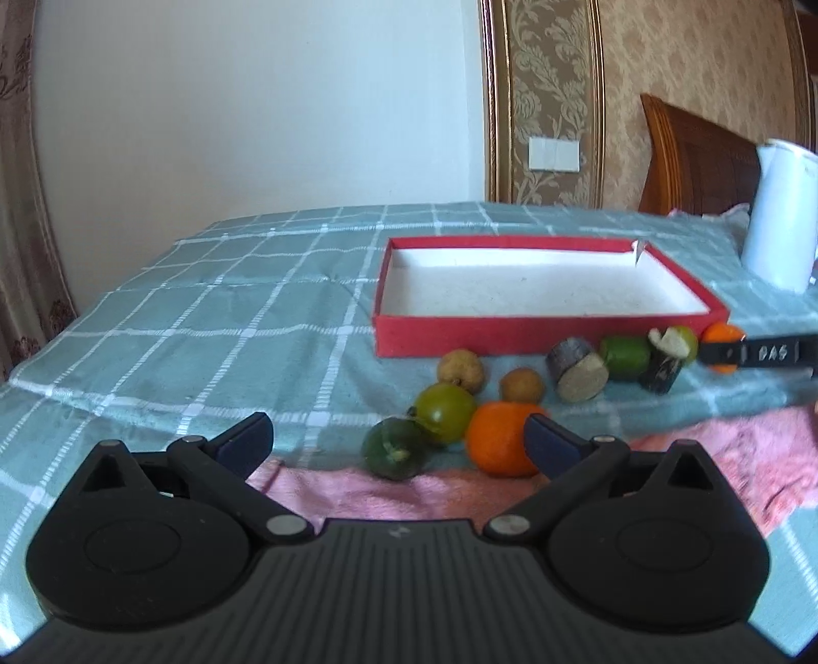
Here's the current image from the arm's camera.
Grasp planning: width of the dark green egg-shaped fruit at (396,448)? A rough figure will do.
=> 3 centimetres
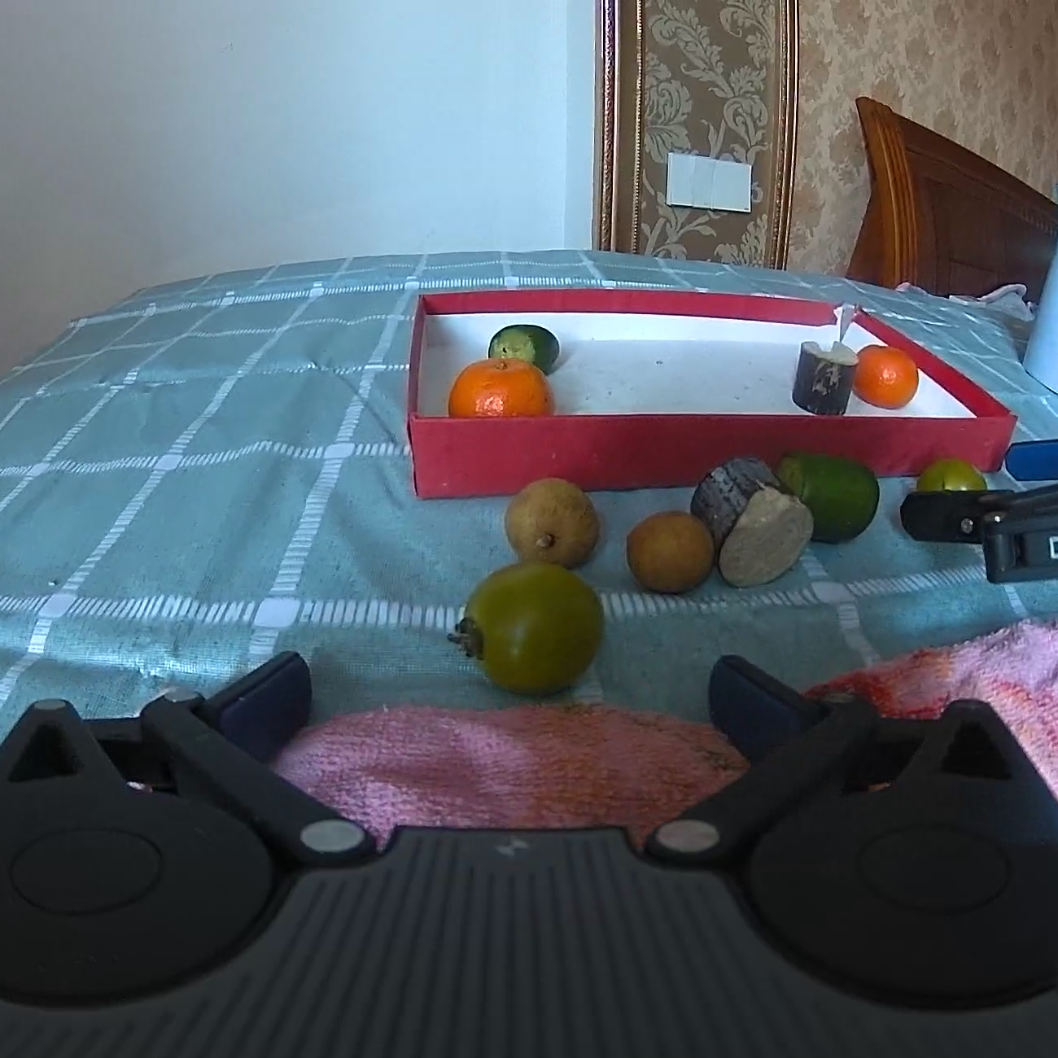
Grasp planning: width of the green fruit at (534,622)? A rough figure will do.
=> 3 centimetres
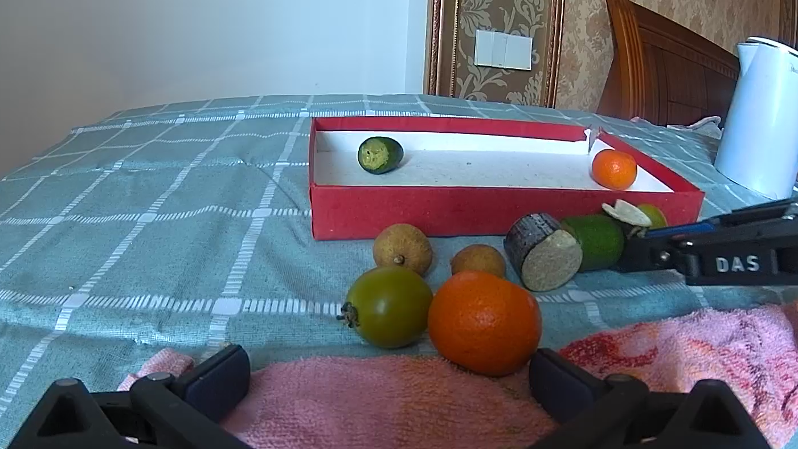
Grasp planning: width of the cut green fruit at (380,155)? A rough figure will do.
=> 4 centimetres
